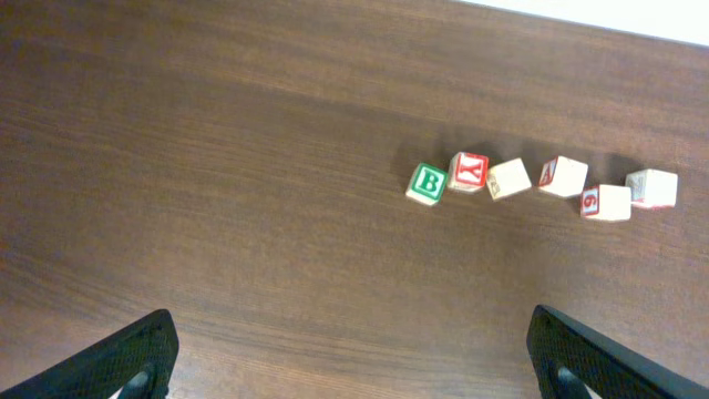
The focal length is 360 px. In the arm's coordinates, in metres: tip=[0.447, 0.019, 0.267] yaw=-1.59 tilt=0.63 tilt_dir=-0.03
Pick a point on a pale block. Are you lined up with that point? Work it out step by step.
Pale block: pixel (507, 178)
Where the gripper would land if lowered vertically: (352, 281)
Offset right in the picture ≈ 0.151 m
Offset up in the picture ≈ 0.101 m
Picture right, in the arm's axes = (cos(yaw), sin(yaw)) = (cos(-1.59), sin(-1.59)) = (-0.019, -1.000)
Picture up, in the arm's axes = (-sin(yaw), cos(yaw)) = (1.000, -0.019)
Move = offset right × picture right + offset up × picture up = 0.151 × (-0.019, -1.000) + 0.101 × (1.000, -0.019) = (0.098, -0.153) m
Target = tip + move = (0.447, 0.019) + (0.098, -0.153) = (0.545, -0.134) m
Length of the move = √(0.098² + (-0.153)²) = 0.182 m
Lined up (within 0.02 m)? 0.182 ≥ 0.02, so no
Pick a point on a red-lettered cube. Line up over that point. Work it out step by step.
Red-lettered cube: pixel (466, 171)
Where the gripper would land if lowered vertically: (352, 281)
Offset right in the picture ≈ 0.110 m
Offset up in the picture ≈ 0.107 m
Picture right, in the arm's axes = (cos(yaw), sin(yaw)) = (cos(-1.59), sin(-1.59)) = (-0.019, -1.000)
Picture up, in the arm's axes = (-sin(yaw), cos(yaw)) = (1.000, -0.019)
Move = offset right × picture right + offset up × picture up = 0.110 × (-0.019, -1.000) + 0.107 × (1.000, -0.019) = (0.105, -0.112) m
Target = tip + move = (0.447, 0.019) + (0.105, -0.112) = (0.552, -0.093) m
Length of the move = √(0.105² + (-0.112)²) = 0.154 m
Already lined up (within 0.02 m)? 0.154 ≥ 0.02, so no
